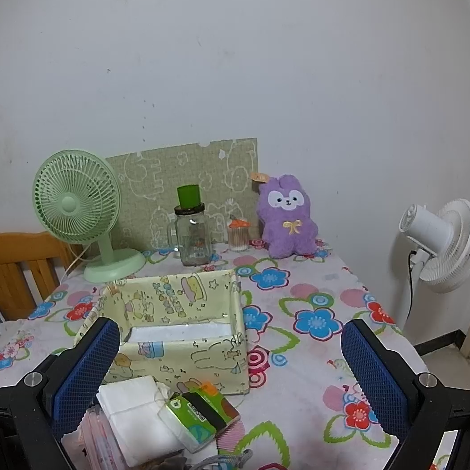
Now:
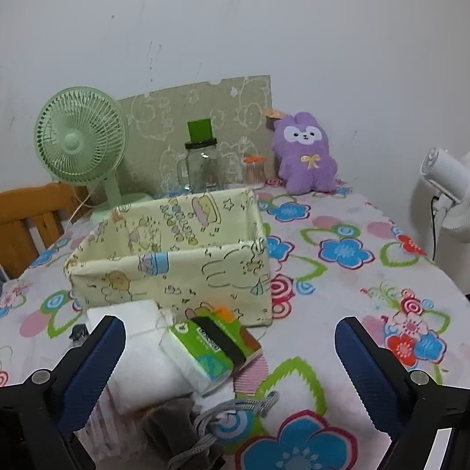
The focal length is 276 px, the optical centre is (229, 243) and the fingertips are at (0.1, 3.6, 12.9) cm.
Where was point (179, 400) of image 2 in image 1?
[175, 458]
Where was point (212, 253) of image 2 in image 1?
[199, 345]
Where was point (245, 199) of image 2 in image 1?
[228, 281]
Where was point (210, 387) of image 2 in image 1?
[198, 447]
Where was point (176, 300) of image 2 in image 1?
[170, 376]
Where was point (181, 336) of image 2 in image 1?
[175, 410]
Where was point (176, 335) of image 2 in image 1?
[171, 409]
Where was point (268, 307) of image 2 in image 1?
[245, 380]
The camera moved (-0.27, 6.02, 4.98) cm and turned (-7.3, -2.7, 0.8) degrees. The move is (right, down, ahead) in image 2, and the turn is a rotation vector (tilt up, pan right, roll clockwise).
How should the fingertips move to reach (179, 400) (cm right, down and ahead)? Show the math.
Match in image 1: (175, 458)
Lens distortion: too large to triangulate
Depth by eye ≈ 15.4 cm
Right of the camera ≈ -3.2 cm
Down from the camera ≈ 10.1 cm
Offset = (right, down, depth) − fingertips = (-3.2, 10.1, 15.4) − (0.1, 3.6, 12.9) = (-3.3, 6.5, 2.5) cm
Is that point where the fingertips would close? no
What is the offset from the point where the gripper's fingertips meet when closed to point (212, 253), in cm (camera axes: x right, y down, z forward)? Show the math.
Match in image 1: (199, 345)
Lens distortion: too large to triangulate
Depth by eye ≈ 22.6 cm
Right of the camera = (x − centre x) × depth / focal length = (212 − 229) × 22.6 / 276 = -1.4 cm
Down from the camera = (y − centre y) × depth / focal length = (253 − 243) × 22.6 / 276 = 0.8 cm
Offset = (right, down, depth) − fingertips = (-1.4, 0.8, 22.6) − (0.1, 3.6, 12.9) = (-1.5, -2.8, 9.7) cm
Is that point where the fingertips would close? no
